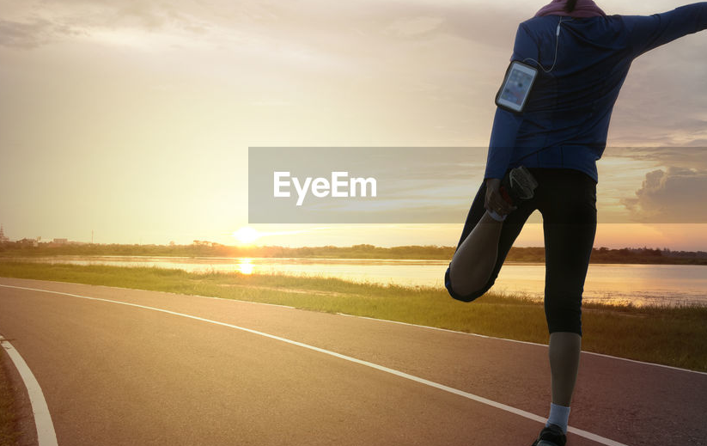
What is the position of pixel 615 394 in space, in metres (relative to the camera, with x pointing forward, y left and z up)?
(6.41, -2.53, -1.66)

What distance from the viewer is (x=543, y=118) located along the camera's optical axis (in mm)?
3584

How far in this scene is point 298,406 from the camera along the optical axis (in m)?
6.21

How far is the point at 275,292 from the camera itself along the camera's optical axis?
81.3ft

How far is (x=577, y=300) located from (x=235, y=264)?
2996 inches

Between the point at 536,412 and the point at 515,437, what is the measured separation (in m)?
0.87

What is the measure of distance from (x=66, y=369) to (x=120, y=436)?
12.6ft

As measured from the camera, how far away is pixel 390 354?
903 cm

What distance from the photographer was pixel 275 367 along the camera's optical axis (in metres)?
8.25

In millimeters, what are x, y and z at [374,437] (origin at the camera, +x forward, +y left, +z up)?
(5060, -170, -1573)

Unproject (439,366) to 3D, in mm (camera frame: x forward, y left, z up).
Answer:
(8081, -1037, -1703)

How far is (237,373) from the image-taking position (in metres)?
7.95

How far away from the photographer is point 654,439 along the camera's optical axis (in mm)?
4831

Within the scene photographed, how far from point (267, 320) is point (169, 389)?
6.53 m

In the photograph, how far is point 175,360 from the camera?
356 inches

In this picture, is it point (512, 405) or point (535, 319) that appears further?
point (535, 319)

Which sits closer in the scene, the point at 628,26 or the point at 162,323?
the point at 628,26

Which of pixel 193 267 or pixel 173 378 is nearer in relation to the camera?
pixel 173 378

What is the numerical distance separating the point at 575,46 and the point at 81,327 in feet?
39.4

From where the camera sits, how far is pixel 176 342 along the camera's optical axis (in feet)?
35.3

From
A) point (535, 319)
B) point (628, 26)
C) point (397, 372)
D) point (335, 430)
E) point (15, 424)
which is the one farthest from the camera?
point (535, 319)

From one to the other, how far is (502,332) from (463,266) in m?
10.4

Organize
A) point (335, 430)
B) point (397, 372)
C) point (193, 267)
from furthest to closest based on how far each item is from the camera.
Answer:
point (193, 267) > point (397, 372) > point (335, 430)
